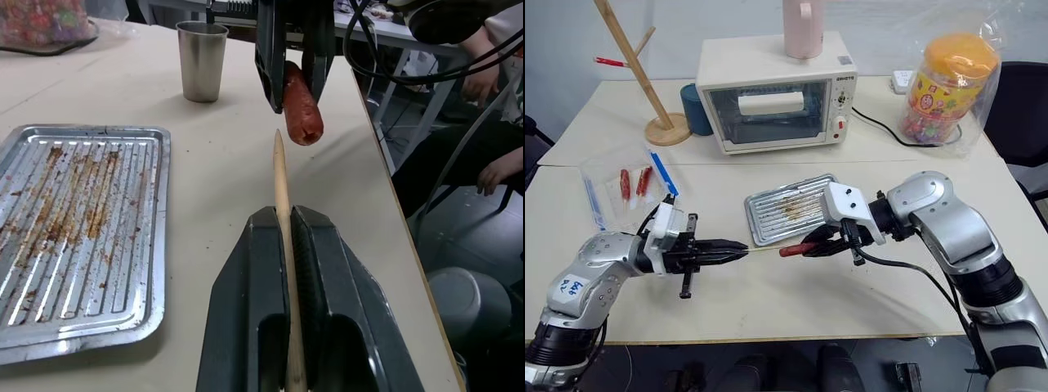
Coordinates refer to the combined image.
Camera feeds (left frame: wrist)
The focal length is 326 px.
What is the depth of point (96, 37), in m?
0.572
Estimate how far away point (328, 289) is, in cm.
6.2
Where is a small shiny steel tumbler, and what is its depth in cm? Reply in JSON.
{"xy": [202, 59], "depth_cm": 38.6}
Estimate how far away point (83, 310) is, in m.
0.180
